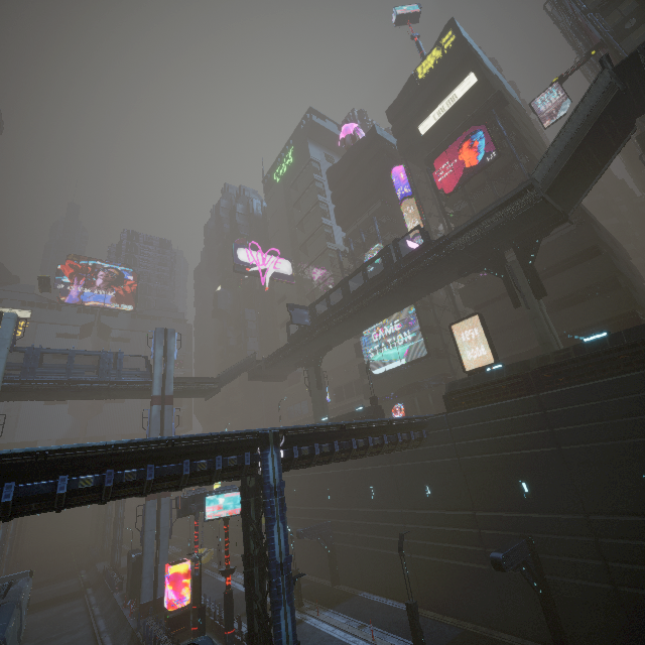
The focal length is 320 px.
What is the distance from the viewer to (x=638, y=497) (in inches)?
574

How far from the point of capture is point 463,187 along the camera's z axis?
1324 inches

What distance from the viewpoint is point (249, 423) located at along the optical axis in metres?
79.8

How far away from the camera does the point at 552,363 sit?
59.3ft

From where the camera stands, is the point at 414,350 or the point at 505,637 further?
the point at 414,350

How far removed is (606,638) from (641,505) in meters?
6.49

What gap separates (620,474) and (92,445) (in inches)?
888

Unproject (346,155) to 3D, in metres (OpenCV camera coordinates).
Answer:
(3.92, -27.64, 53.44)

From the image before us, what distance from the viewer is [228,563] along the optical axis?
2005 cm

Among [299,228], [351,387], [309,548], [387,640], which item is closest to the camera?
[387,640]

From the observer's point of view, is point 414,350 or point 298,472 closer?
point 298,472

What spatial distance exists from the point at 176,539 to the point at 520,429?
69503mm

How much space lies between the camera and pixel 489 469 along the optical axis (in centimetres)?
1966

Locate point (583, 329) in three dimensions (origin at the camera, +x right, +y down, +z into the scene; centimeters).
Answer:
(2142, 54, 2652)

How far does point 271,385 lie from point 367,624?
5625 centimetres

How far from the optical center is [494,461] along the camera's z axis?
63.8 feet

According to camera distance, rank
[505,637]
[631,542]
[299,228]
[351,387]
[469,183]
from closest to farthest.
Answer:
[631,542], [505,637], [469,183], [351,387], [299,228]

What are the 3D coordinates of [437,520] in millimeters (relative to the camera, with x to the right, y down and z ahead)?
(7816, 13413, 21844)

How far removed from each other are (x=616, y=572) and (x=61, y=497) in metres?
23.2

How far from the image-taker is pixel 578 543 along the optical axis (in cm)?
1588

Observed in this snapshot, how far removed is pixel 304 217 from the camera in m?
71.3

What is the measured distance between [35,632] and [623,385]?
2091 inches

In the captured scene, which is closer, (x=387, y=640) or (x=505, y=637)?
(x=505, y=637)
